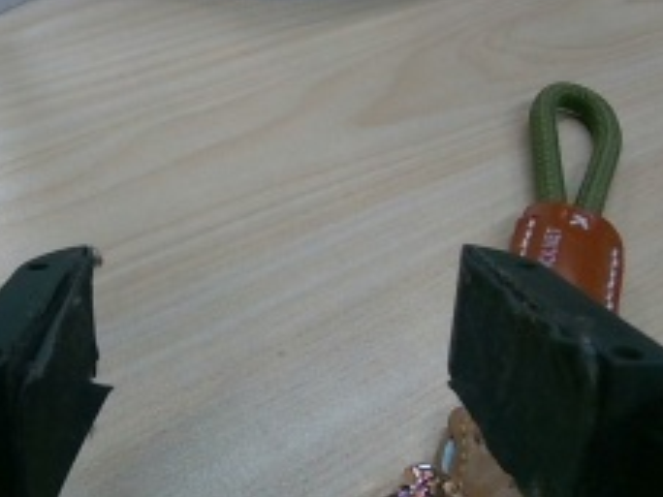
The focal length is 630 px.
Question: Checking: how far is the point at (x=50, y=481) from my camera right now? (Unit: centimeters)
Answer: roughly 6.8 centimeters

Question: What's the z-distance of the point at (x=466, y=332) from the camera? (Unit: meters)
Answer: roughly 0.100 meters

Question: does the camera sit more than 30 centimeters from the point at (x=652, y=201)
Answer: no

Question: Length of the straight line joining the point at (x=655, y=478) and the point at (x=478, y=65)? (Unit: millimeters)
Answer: roughly 185 millimeters

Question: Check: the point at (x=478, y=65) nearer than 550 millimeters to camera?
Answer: yes

